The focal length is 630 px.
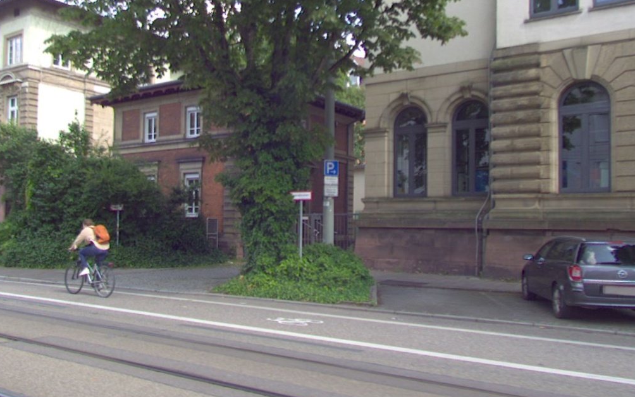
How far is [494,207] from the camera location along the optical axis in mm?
19301

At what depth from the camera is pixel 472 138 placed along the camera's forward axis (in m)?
25.1

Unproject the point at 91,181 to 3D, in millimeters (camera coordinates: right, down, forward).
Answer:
(-7850, -579, 21208)

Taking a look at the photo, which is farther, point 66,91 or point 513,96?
point 66,91

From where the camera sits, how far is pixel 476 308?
539 inches

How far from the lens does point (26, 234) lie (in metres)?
21.9

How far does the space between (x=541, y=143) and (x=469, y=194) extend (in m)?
5.94

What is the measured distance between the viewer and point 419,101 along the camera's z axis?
68.4 ft

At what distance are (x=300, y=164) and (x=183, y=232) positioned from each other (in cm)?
869

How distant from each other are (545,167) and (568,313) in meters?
6.97

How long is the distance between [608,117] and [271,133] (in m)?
11.7

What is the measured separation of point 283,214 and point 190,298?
2.97m

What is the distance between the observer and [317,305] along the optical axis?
13706 mm

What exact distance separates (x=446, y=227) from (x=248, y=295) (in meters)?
7.73

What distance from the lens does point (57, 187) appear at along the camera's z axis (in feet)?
71.2

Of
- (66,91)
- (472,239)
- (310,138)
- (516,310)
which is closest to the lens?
(516,310)

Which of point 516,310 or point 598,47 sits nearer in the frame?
point 516,310

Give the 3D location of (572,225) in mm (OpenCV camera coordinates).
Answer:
(6623, 708, 17393)

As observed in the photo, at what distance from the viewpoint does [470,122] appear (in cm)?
2040

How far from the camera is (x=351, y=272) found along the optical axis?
15069 millimetres

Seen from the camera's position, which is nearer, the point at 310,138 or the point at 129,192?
the point at 310,138

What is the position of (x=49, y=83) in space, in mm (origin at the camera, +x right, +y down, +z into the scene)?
(-14394, -6050, 32583)

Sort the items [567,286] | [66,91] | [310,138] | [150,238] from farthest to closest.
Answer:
[66,91]
[150,238]
[310,138]
[567,286]
